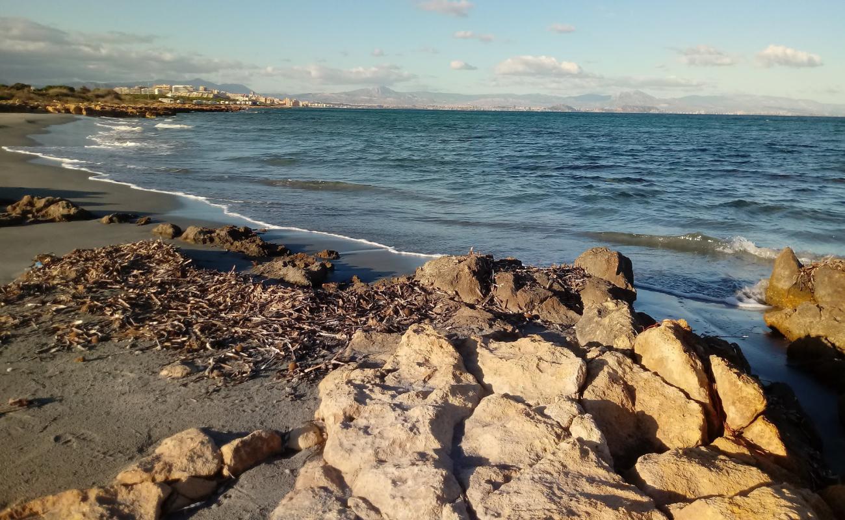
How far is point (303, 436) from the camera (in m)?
3.57
